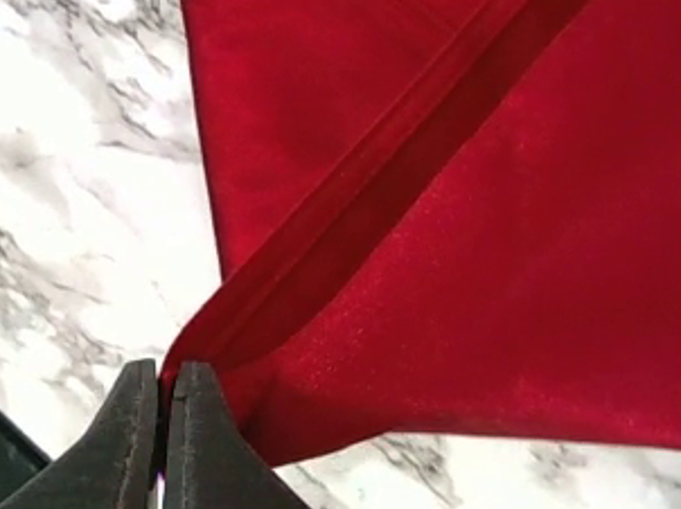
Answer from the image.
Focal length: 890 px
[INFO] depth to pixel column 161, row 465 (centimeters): 10.0
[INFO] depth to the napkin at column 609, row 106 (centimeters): 25.8
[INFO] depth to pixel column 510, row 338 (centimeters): 27.3
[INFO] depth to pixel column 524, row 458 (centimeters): 28.6
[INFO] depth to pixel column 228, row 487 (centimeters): 9.1
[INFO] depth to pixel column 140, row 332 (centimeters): 34.5
